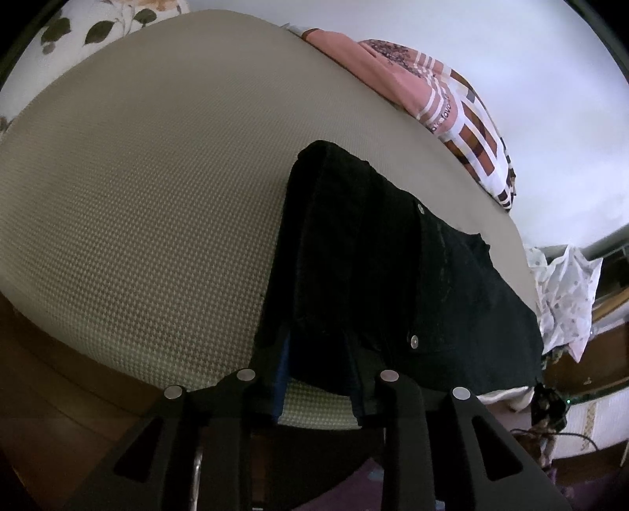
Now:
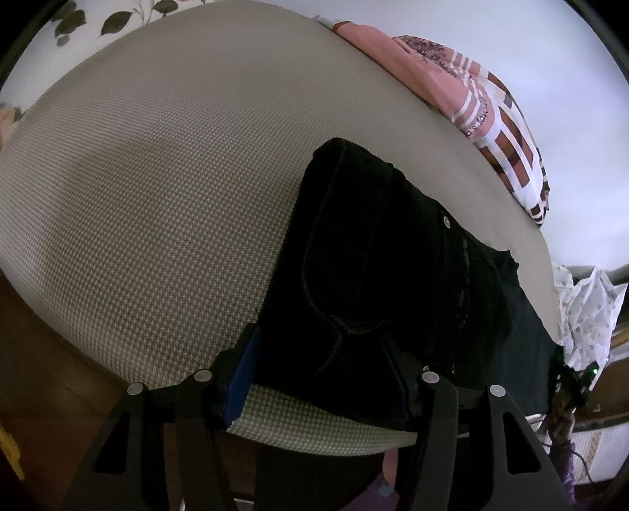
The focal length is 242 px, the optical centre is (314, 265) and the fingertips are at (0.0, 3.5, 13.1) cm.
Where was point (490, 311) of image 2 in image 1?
[469, 289]
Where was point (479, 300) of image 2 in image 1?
[458, 279]
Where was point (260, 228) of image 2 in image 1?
[255, 227]
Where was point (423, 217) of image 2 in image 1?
[398, 206]
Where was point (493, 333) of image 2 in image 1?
[474, 309]
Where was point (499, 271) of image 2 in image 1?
[472, 252]
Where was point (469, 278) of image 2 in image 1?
[447, 258]
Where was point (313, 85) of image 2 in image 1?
[288, 90]
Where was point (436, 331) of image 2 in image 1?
[423, 308]
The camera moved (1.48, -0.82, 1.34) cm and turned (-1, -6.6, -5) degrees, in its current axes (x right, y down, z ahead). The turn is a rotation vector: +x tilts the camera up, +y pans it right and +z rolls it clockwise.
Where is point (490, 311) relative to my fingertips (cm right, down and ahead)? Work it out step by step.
In image 1: (469, 289)
Lens distortion: too large to triangulate
Estimated depth ≈ 18.9 cm
Right of the camera ≈ 17.4 cm
Down from the camera ≈ 4.6 cm
From the fingertips = (right, down, depth) − fingertips = (17.4, 4.6, 18.9) − (0.0, 3.5, 13.1) = (17.4, 1.1, 5.8) cm
Between the fingers? no
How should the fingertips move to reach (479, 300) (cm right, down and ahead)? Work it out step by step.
In image 1: (458, 279)
Lens distortion: too large to triangulate
Estimated depth ≈ 18.0 cm
Right of the camera ≈ 14.9 cm
Down from the camera ≈ 3.2 cm
From the fingertips = (right, down, depth) − fingertips = (14.9, 3.2, 18.0) − (0.0, 3.5, 13.1) = (14.9, -0.3, 4.9) cm
Between the fingers? no
